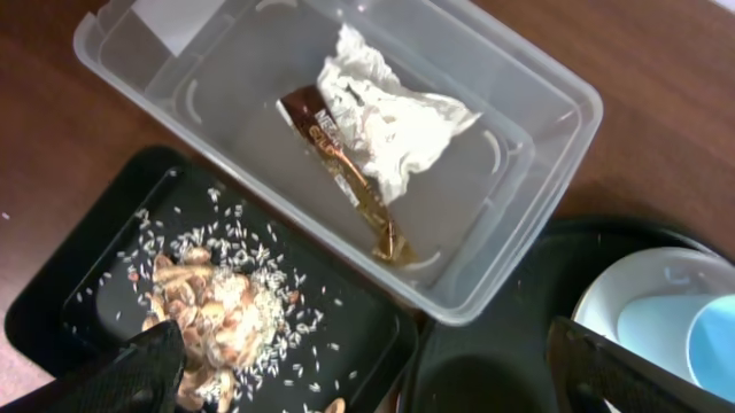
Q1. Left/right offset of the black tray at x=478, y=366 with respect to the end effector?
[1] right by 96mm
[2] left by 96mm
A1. [1]

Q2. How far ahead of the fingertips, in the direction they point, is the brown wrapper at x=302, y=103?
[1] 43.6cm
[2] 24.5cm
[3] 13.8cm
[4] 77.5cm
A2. [2]

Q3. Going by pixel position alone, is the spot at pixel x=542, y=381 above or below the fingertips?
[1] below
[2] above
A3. [1]

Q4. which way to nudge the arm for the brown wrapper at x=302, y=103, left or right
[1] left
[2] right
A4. [1]

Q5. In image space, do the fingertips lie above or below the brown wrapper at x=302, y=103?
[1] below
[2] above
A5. [1]

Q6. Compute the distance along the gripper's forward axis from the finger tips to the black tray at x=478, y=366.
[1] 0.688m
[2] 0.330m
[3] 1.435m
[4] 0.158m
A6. [4]

